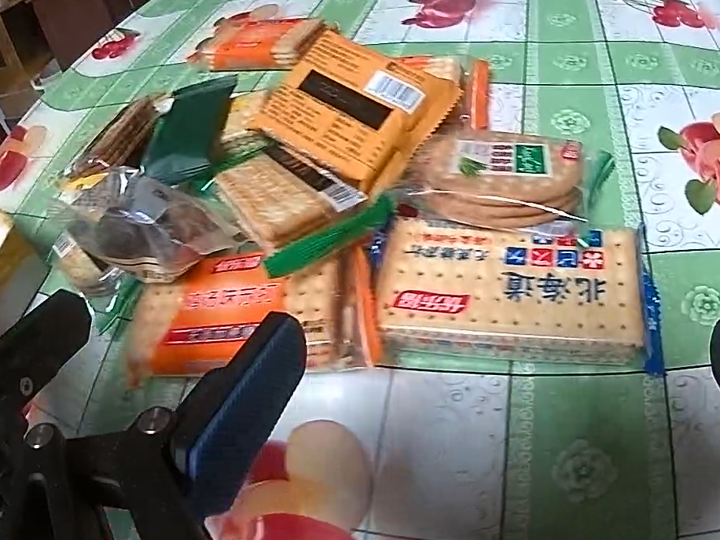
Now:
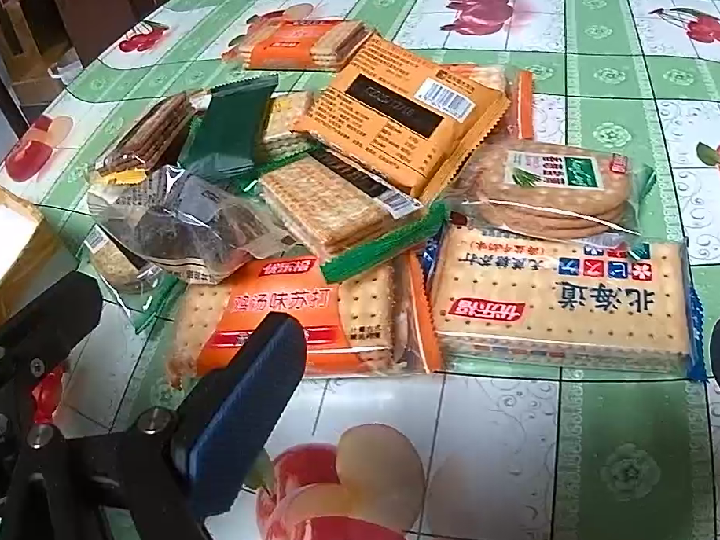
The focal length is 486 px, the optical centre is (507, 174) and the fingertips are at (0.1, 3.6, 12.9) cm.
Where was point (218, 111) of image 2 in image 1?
[178, 113]
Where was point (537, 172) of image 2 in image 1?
[484, 160]
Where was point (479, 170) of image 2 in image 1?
[425, 161]
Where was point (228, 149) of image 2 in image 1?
[186, 150]
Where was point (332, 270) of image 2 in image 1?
[275, 264]
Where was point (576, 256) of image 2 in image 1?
[524, 245]
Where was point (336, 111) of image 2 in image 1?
[288, 107]
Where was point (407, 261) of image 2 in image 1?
[353, 254]
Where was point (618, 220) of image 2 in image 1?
[568, 207]
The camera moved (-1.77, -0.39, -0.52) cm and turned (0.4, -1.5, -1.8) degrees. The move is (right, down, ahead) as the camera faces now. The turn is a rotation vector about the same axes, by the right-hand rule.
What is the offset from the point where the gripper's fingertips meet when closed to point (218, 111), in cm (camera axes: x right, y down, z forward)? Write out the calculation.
Same point in image 1: (178, 113)
Lens distortion: too large to triangulate
Depth by eye ≈ 26.6 cm
Right of the camera ≈ -18.3 cm
Down from the camera ≈ -4.0 cm
From the fingertips = (right, down, depth) − fingertips = (-18.3, -4.0, 26.6) − (0.1, 3.6, 12.9) = (-18.4, -7.6, 13.7) cm
Would closing now pinch that exact spot? no
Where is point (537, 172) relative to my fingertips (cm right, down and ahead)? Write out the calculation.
Same point in image 1: (484, 160)
Lens distortion: small
Without the rotation = (484, 160) rotated by (-0.4, 1.5, 1.8) degrees = (497, 163)
Parallax in x = 497 − 537 = -40 px
Pixels from centre = 497 − 507 = -10 px
Depth = (focal length × move right − pixels from centre × move ahead) / parallax = (486 × (-1.77) − (-10) × (-0.52)) / (-40) = (-860.22 − 5.2) / (-40) = -865.42 / (-40) = 21.6 cm
Right of the camera = (x − centre x) × depth / focal length = (537 − 507) × 21.6 / 486 = 1.3 cm
Down from the camera = (y − centre y) × depth / focal length = (172 − 174) × 21.6 / 486 = -0.1 cm
From the fingertips = (right, down, depth) − fingertips = (1.3, -0.1, 21.6) − (0.1, 3.6, 12.9) = (1.2, -3.7, 8.7) cm
Would closing now pinch that exact spot? no
